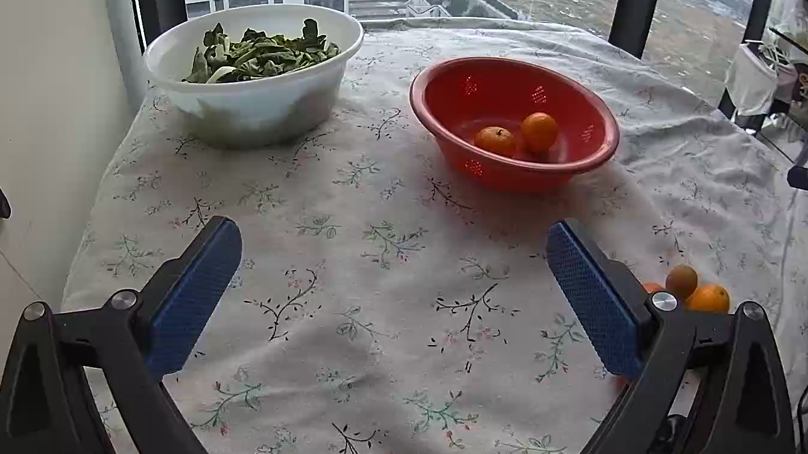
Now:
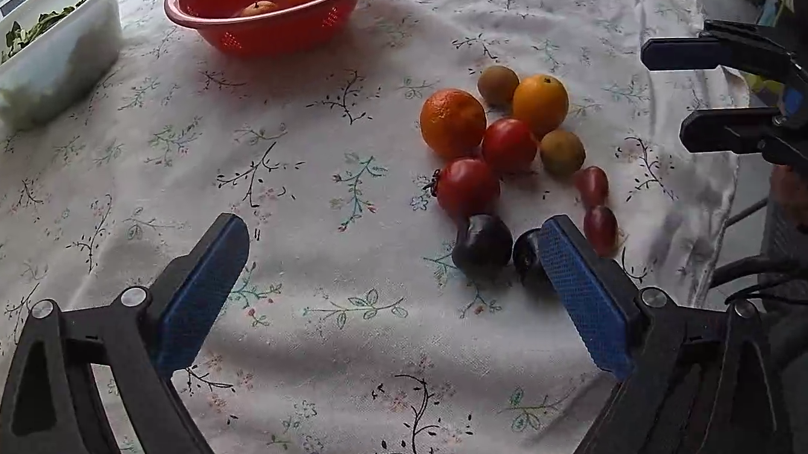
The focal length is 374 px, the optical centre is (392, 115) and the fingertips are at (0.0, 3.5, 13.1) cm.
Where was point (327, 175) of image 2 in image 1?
[536, 328]
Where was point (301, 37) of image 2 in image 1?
[538, 187]
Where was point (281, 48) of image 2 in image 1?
[515, 189]
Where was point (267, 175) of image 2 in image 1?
[486, 313]
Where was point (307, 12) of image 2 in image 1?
[556, 171]
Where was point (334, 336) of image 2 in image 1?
out of view
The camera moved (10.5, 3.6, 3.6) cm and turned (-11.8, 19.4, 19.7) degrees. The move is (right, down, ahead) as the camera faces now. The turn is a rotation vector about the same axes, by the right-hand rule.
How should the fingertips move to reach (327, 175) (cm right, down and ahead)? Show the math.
Match in image 1: (536, 328)
Lens distortion: too large to triangulate
Depth: about 25.0 cm
Right of the camera: about -4.5 cm
Down from the camera: about 4.0 cm
From the fingertips = (right, down, depth) - fingertips = (-4.5, 4.0, 25.0) - (0.0, 3.5, 13.1) = (-4.5, 0.5, 11.9) cm
If I closed now, would that point be between the fingertips? no
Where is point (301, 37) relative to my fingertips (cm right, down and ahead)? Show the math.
Match in image 1: (538, 187)
Lens distortion: too large to triangulate
Depth: about 32.1 cm
Right of the camera: about -8.1 cm
Down from the camera: about -7.0 cm
From the fingertips = (right, down, depth) - fingertips = (-8.1, -7.0, 32.1) - (0.0, 3.5, 13.1) = (-8.1, -10.5, 19.0) cm
If I closed now, would that point be between the fingertips? no
